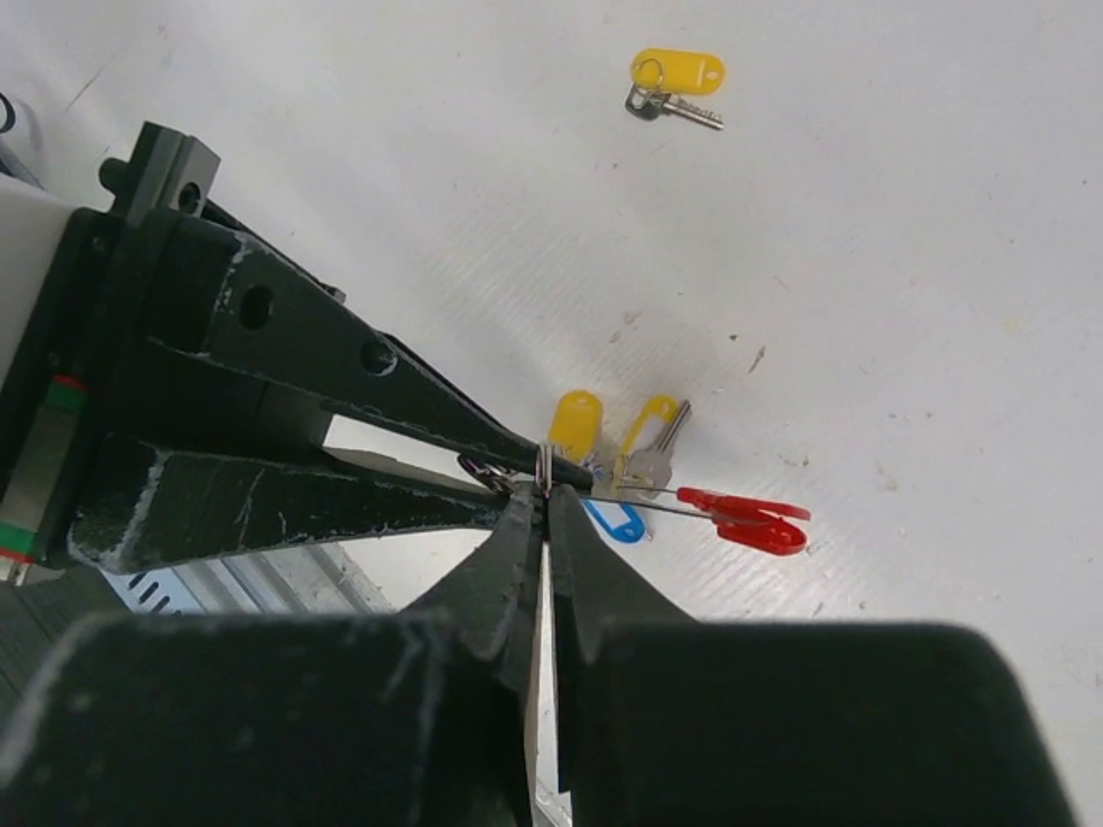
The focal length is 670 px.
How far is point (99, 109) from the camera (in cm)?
40.8
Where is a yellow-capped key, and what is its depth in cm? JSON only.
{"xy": [683, 73], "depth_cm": 34.9}
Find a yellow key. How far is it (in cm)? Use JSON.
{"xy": [576, 422], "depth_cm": 35.3}
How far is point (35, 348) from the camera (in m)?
0.104
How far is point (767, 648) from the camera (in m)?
0.033
